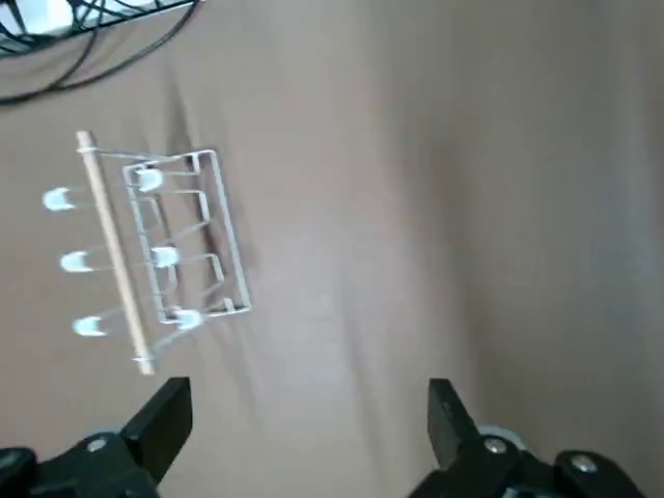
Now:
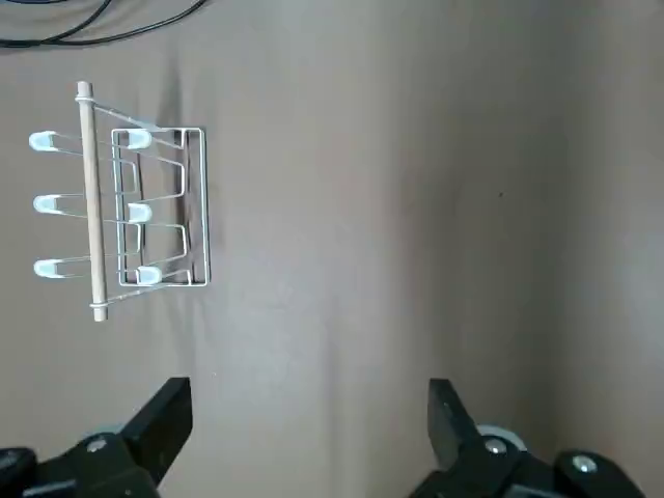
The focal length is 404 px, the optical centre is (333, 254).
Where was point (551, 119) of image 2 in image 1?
[596, 62]
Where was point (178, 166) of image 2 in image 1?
[197, 193]
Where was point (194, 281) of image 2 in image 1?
[236, 307]
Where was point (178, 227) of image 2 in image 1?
[210, 257]
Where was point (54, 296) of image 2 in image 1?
[102, 345]
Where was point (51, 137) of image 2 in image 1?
[64, 194]
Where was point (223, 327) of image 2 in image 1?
[274, 350]
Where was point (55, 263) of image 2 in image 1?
[94, 319]
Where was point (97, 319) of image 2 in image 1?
[145, 371]
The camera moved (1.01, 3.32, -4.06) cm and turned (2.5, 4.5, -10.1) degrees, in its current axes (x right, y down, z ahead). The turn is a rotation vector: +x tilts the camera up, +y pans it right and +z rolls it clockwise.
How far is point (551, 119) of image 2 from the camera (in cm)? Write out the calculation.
In image 1: (596, 62)
Lens distortion: small
With the camera's turn undone = (596, 62) rotated by (-2.5, -4.5, 10.1) degrees = (575, 135)
Disparity in x = 575 - 551 = 24 px
Pixels from centre = 575 - 333 = 242 px
Depth = (focal length * move right - pixels from centre * move ahead) / disparity = (404 * 1.01 - 242 * (-4.06)) / 24 = (408.04 - (-982.52)) / 24 = 1390.56 / 24 = 57.9 cm
